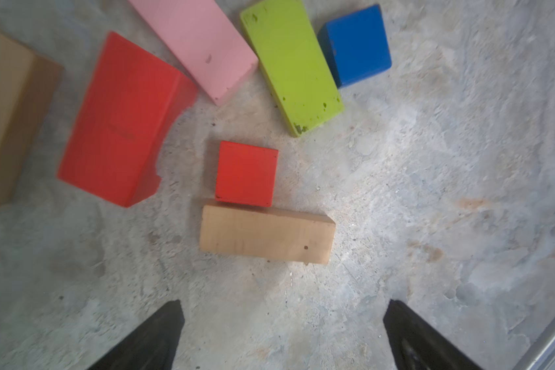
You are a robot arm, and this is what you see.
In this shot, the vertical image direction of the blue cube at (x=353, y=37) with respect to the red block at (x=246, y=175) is up.
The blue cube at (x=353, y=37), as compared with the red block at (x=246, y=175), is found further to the right in the image.
